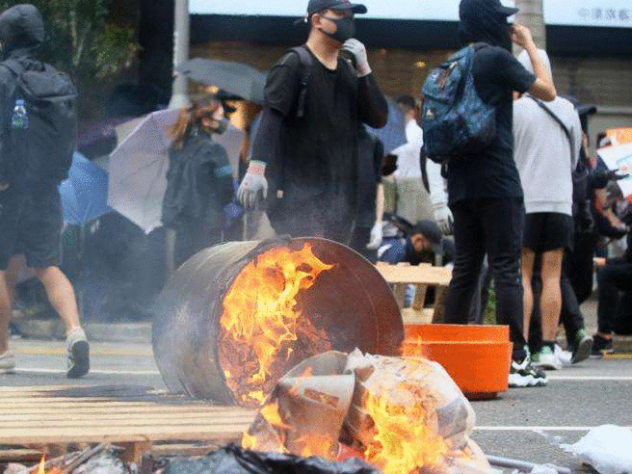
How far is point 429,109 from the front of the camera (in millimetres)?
12380

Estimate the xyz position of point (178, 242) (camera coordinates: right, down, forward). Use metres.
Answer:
(-1.07, 0.04, 18.21)

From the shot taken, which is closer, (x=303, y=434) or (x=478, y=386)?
(x=303, y=434)

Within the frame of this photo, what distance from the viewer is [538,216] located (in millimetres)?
14413

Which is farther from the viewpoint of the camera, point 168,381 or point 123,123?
point 123,123

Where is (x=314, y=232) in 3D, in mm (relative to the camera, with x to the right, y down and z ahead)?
(-7, -20, 11007)

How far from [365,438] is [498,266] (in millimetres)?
5285

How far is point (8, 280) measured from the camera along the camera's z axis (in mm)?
13518

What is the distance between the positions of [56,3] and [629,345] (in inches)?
285

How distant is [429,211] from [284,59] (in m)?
13.3

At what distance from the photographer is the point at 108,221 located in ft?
71.4

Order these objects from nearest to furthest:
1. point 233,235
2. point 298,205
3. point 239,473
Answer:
point 239,473 < point 298,205 < point 233,235

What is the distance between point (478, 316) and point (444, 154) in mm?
3669

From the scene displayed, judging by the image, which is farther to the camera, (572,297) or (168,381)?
(572,297)

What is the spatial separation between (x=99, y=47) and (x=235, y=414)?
1717 cm

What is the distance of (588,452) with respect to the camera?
27.5ft

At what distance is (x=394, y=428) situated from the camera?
6971mm

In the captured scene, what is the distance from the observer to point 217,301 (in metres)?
7.96

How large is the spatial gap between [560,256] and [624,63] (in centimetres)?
1643

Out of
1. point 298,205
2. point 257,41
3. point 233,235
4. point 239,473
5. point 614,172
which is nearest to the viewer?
point 239,473

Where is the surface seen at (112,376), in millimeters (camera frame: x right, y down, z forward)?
(-1179, 806, 13542)

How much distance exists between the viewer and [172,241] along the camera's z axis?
22.4 meters

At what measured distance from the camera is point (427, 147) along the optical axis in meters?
12.4
